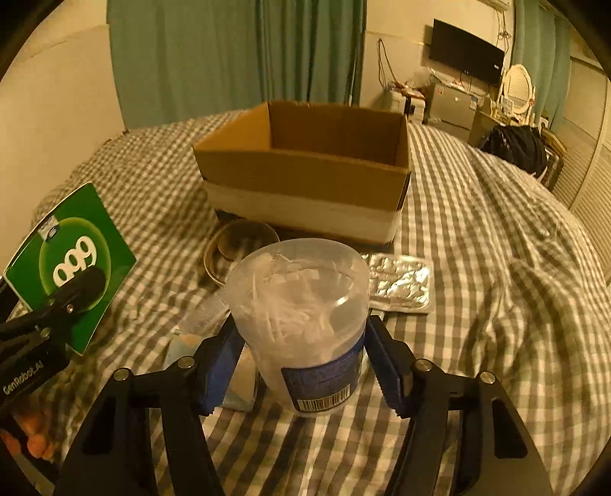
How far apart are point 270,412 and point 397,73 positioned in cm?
228.5

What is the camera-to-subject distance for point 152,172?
38.4cm

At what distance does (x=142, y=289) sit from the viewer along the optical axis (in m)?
0.230

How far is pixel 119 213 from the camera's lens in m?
0.311

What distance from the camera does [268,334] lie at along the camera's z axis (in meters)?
0.078

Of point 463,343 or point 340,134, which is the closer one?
point 463,343

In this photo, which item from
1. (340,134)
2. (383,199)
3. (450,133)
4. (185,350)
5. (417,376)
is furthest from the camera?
(450,133)

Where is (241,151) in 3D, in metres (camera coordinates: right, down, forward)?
(-0.058, -0.096, 0.195)

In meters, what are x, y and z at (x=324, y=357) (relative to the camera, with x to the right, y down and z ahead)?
(0.007, 0.037, 0.081)

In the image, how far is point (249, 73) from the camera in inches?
59.15

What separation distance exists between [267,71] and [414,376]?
2357 millimetres

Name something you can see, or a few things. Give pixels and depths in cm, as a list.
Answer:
- bed (477,236): 23.3 cm

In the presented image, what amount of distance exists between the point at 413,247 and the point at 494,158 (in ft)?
1.714

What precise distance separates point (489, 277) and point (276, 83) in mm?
2301

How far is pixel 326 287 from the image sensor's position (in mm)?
89

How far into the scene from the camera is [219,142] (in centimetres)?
24.8

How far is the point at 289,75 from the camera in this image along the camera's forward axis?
1.702 m

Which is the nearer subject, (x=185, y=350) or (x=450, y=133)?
(x=185, y=350)
